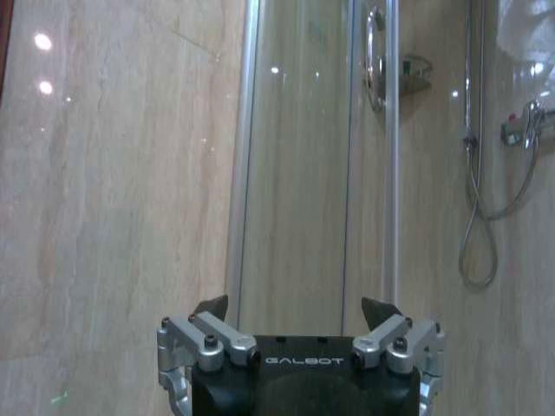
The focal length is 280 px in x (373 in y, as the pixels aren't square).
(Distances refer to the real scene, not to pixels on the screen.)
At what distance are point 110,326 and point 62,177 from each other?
24.5 cm

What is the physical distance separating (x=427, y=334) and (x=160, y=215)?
2.080ft

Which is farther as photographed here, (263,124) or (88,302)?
(263,124)

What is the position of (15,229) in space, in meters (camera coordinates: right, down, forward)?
(-0.471, 0.025, 0.504)

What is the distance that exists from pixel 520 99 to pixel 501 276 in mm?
474

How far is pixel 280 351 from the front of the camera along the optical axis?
0.129 metres

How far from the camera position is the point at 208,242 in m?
0.736

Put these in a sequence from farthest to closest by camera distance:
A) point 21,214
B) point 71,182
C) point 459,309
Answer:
point 459,309
point 71,182
point 21,214

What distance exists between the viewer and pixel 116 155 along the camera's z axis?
61.0 cm

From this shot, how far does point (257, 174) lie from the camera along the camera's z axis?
76.8cm

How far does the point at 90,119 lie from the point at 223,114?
31.2cm

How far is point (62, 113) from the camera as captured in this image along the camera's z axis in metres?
0.553

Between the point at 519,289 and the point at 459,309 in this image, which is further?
the point at 459,309

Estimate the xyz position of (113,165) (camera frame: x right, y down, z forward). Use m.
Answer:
(-0.357, -0.074, 0.605)

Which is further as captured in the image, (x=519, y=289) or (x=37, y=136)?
(x=519, y=289)

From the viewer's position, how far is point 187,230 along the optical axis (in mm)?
702

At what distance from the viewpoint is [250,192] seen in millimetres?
772

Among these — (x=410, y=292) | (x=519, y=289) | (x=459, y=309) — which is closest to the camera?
(x=519, y=289)

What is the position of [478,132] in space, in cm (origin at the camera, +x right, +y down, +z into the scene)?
(75.8, -22.6, 106.9)

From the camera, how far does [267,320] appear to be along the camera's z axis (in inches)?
26.57

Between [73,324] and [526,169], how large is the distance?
4.397 feet

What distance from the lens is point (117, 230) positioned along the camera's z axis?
1.986ft

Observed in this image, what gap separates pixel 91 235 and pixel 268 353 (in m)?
0.586
